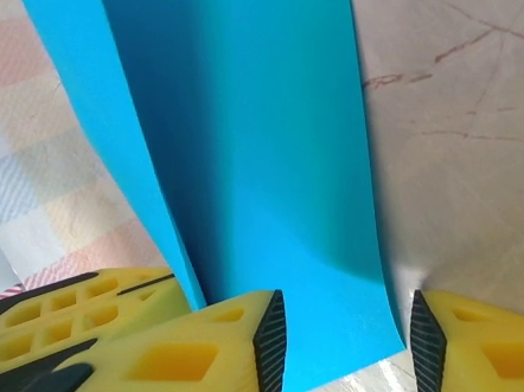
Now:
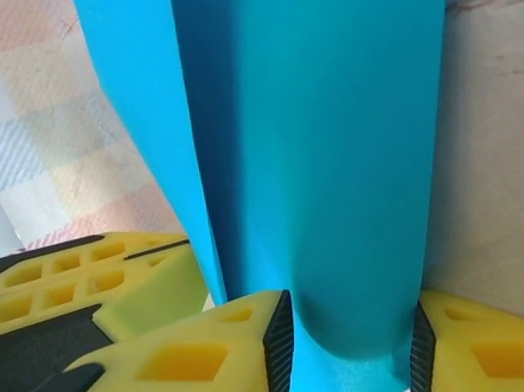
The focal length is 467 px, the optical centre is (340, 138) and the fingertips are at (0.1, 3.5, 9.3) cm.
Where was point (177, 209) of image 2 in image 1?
[154, 238]
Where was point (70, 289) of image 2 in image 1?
[68, 326]
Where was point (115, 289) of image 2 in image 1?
[110, 323]
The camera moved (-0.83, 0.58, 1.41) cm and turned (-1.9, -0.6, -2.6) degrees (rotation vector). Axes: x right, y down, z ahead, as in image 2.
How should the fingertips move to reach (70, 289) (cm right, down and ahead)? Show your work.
In image 1: (68, 326)
Lens distortion: small
With the camera's turn undone = (68, 326) rotated by (1.9, 0.6, 2.6) degrees = (70, 295)
Parallax in y = 295 - 289 = 6 px, too small to triangulate
Estimated depth ≈ 13.6 cm
Right of the camera ≈ -8.0 cm
Down from the camera ≈ 4.5 cm
From the fingertips = (right, down, depth) - fingertips = (-8.0, 4.5, 13.6) - (0.1, 3.5, 9.3) = (-8.1, 1.0, 4.3) cm
Would the fingertips close on that exact spot? no
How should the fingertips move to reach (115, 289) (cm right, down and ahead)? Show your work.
In image 1: (110, 323)
Lens distortion: small
With the camera's turn undone = (110, 323) rotated by (1.9, 0.6, 2.6) degrees = (111, 294)
Parallax in y = 294 - 289 = 5 px, too small to triangulate
Estimated depth ≈ 13.2 cm
Right of the camera = (x - centre x) * depth / focal length = (115 - 340) * 13.2 / 467 = -6.4 cm
Down from the camera = (y - centre y) * depth / focal length = (289 - 138) * 13.2 / 467 = 4.3 cm
From the fingertips = (right, down, depth) - fingertips = (-6.4, 4.3, 13.2) - (0.1, 3.5, 9.3) = (-6.5, 0.8, 3.9) cm
Would the fingertips close on that exact spot? no
